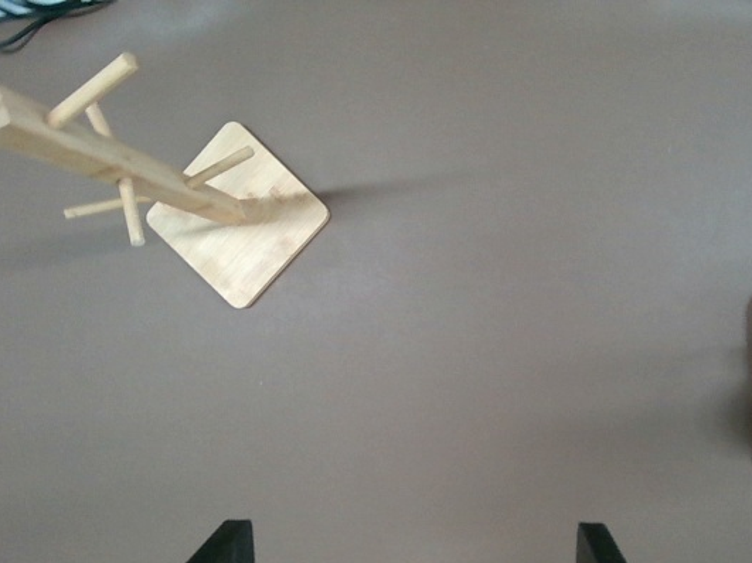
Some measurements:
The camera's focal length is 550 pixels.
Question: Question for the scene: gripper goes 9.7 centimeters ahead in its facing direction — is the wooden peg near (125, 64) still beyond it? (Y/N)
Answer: Y

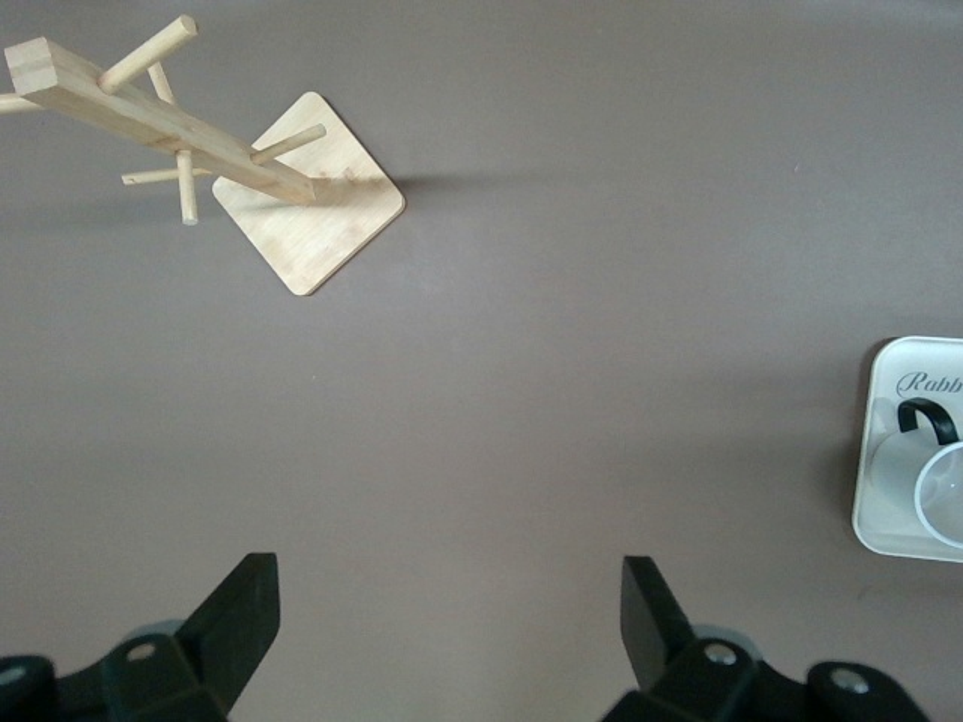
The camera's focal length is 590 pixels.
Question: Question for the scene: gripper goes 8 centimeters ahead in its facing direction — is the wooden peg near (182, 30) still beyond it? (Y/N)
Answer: Y

